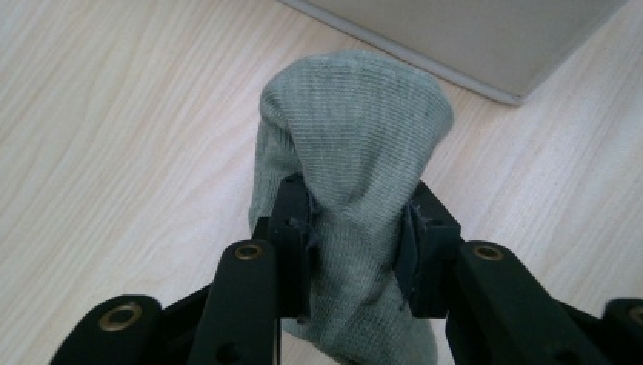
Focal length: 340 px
(1) how far away is the grey-green sock at 353,153 from the camera in this shot
In cm, please.
Solution: 9.1 centimetres.
(2) Estimate the distance from the camera to point 386,202. In cm, please.
Solution: 9.1 centimetres.
(3) Which one is farther, camera-wise: point 323,33 or point 560,247?
Solution: Point 323,33.
